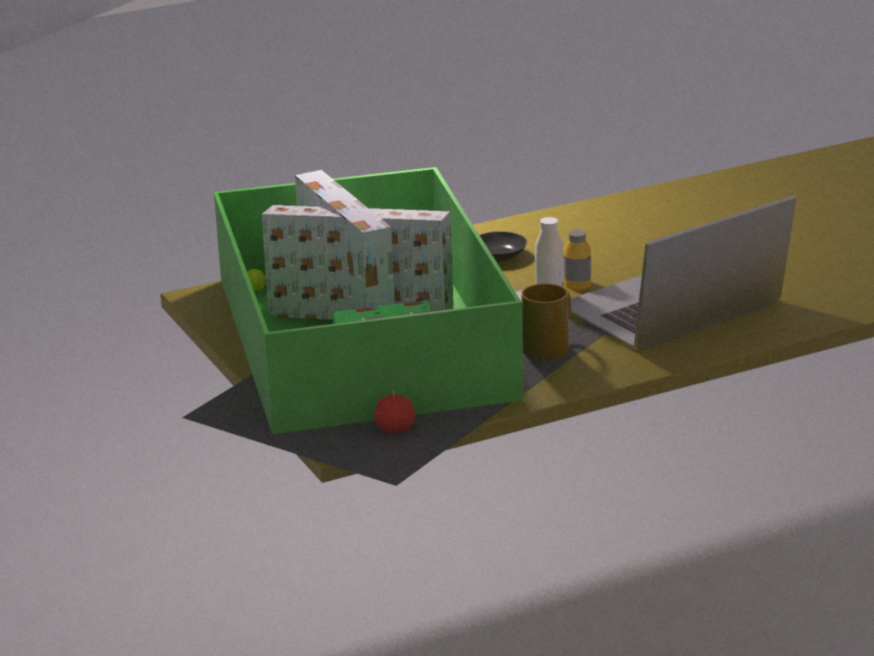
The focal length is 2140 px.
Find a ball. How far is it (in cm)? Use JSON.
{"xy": [257, 279], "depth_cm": 374.8}
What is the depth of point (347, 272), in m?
3.591
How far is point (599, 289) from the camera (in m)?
3.715
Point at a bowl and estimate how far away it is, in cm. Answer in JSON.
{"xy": [504, 244], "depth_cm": 391.8}
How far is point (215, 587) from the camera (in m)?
4.266
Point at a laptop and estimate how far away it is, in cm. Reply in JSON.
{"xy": [696, 278], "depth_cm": 351.5}
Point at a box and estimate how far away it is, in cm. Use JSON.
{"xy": [323, 260], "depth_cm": 359.6}
